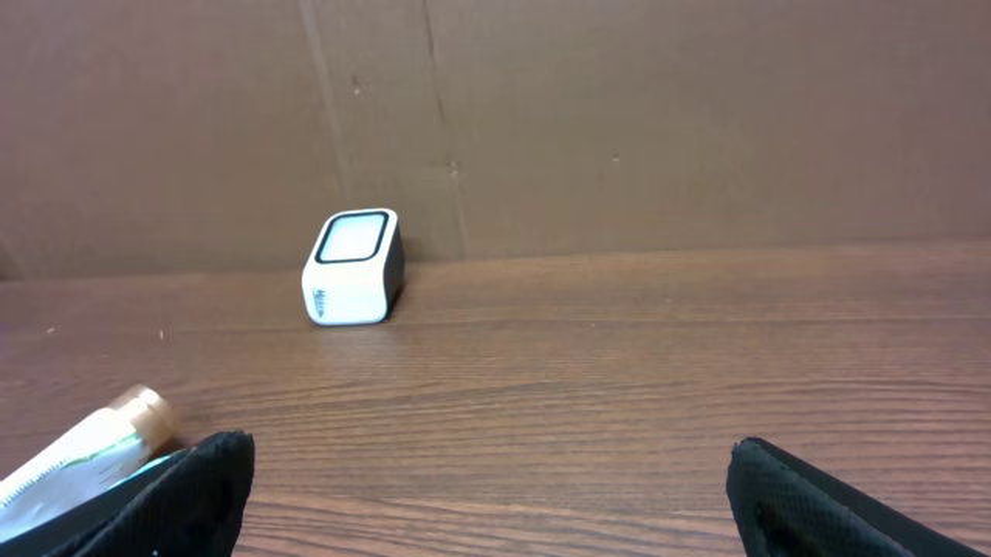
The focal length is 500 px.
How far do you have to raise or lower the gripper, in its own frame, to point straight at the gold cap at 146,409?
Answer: down by 6.4 inches
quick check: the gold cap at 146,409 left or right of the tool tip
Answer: left
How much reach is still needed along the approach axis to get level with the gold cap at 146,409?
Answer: approx. 8.3 inches
